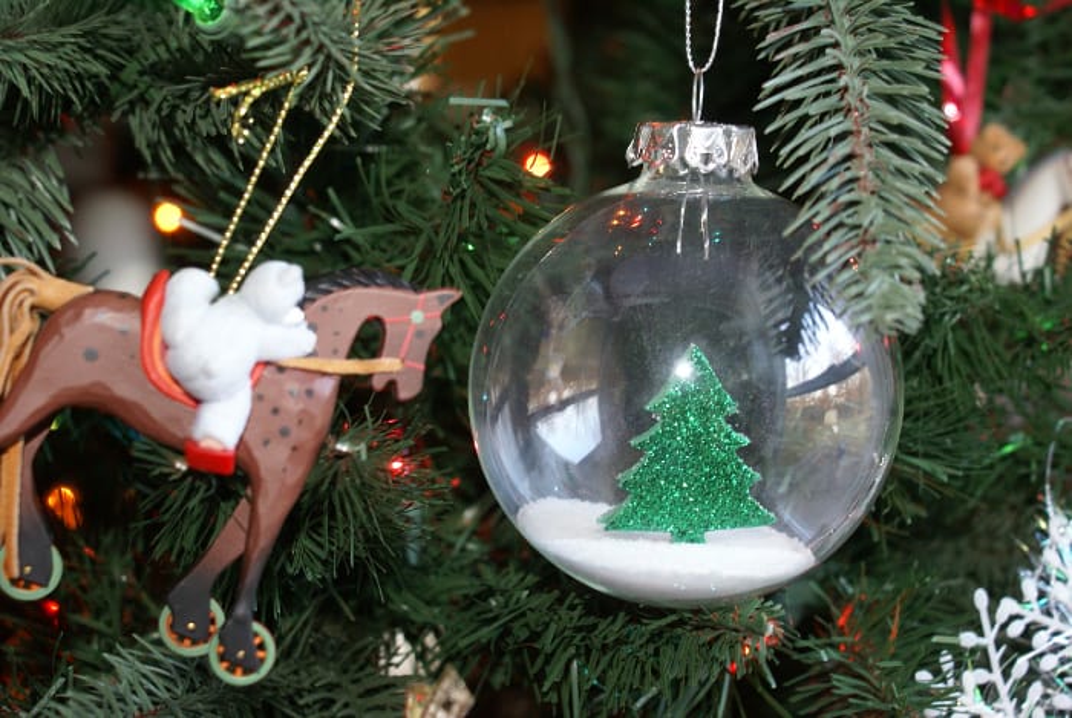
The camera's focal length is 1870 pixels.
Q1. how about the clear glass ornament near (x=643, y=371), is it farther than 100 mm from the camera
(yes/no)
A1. Yes.

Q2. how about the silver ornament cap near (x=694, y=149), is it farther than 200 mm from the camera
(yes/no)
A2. Yes.

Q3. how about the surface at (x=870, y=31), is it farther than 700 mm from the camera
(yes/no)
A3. No.

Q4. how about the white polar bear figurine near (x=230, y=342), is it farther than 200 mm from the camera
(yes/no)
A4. Yes.

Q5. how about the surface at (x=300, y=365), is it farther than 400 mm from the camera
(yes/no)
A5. No.

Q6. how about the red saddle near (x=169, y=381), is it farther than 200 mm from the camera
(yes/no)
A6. Yes.

